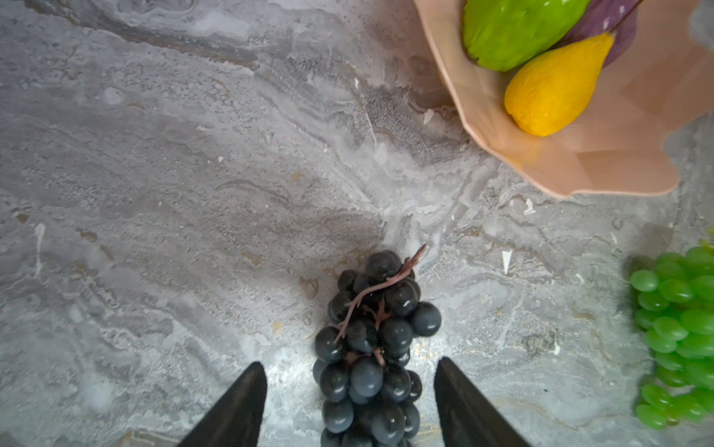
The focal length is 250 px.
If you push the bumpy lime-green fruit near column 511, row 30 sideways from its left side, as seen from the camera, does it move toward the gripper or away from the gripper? Away from the gripper
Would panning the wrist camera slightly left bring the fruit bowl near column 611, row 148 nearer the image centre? No
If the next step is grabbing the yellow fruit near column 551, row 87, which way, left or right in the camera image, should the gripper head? Right
